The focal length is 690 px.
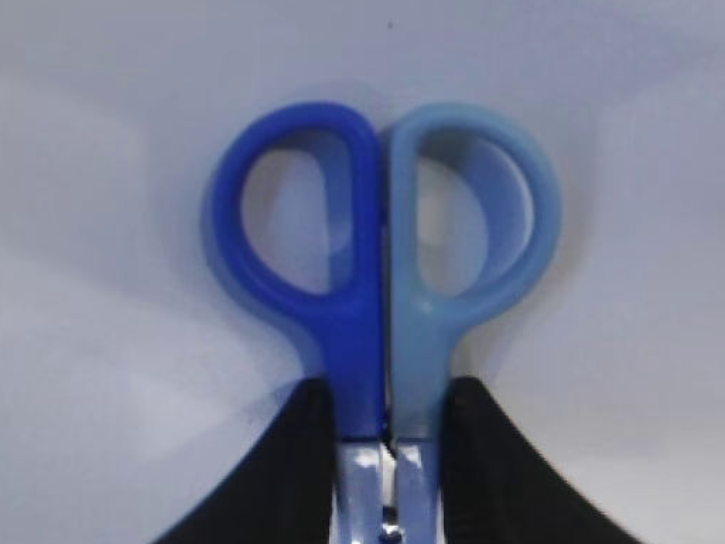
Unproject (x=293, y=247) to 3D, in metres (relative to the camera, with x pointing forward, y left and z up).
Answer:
(0.113, 0.011, 0.004)

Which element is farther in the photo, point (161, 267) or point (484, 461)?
point (161, 267)

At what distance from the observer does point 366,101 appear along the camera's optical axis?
0.348ft

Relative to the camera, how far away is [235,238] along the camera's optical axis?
0.350ft

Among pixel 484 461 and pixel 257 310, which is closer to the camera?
pixel 484 461

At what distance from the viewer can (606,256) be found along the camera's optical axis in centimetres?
11.3

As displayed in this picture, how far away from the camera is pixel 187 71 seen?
0.105 metres

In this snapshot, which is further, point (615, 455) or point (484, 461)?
point (615, 455)

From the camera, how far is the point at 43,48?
10.4 centimetres

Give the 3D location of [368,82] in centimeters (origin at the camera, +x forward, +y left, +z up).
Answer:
(10.5, -0.1, 2.9)

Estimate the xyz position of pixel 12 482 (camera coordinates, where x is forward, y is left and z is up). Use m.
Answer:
(0.125, 0.061, -0.037)

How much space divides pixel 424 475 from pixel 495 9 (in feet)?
0.246

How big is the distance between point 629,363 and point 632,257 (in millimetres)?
19

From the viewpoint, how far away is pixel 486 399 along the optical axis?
0.351 feet

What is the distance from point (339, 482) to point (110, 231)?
5.5 centimetres

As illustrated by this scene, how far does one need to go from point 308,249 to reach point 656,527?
0.083 m

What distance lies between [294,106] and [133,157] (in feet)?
0.088

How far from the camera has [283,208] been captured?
11.1 centimetres

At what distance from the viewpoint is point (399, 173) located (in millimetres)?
103

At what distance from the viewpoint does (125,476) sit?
12.5cm

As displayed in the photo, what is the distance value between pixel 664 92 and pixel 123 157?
0.276ft
